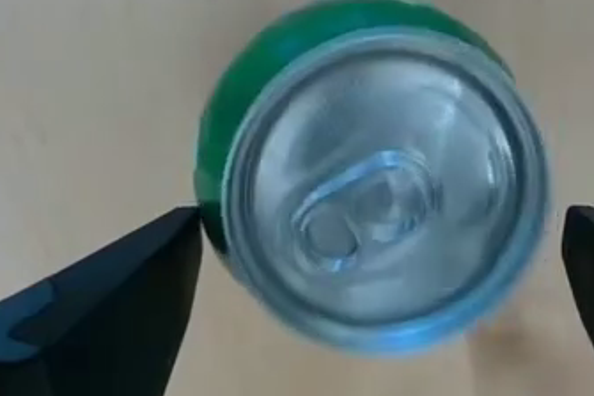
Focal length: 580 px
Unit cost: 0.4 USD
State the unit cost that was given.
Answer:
The unit cost given is 0.4 USD.
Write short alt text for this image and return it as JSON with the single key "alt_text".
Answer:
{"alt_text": "Top view of a green drink can between two dark gripper fingers"}
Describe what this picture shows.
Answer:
A green can with a silver top and a pull tab is seen from above on a light tan surface, with dark gripper fingers at the left and right edges.
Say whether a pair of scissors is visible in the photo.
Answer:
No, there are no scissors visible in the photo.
